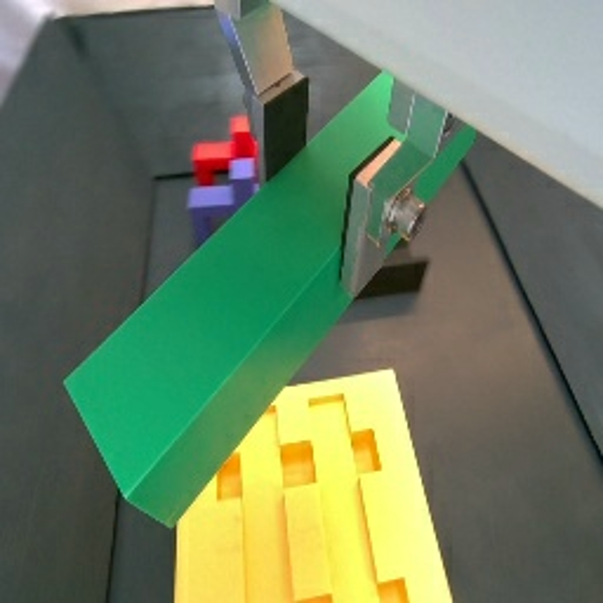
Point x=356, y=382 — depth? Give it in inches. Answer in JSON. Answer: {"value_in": 15.6}
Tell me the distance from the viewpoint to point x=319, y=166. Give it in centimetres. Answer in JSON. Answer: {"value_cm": 16.5}
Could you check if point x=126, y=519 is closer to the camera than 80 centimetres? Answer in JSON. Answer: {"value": true}
